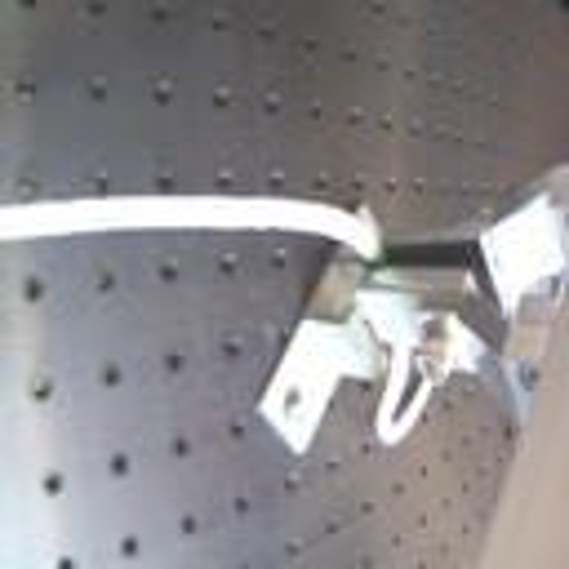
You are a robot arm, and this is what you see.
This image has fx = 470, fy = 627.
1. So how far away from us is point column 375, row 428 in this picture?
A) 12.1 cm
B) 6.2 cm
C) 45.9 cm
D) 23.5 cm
D
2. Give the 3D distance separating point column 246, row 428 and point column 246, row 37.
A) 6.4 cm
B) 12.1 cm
B
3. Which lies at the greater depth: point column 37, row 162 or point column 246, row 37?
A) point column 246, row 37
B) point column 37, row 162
A
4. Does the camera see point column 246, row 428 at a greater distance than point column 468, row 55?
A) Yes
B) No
B
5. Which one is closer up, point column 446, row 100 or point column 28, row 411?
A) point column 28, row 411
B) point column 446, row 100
A
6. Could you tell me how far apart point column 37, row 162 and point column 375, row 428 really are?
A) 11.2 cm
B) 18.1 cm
B
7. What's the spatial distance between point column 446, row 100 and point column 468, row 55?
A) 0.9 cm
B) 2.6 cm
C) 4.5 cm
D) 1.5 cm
C
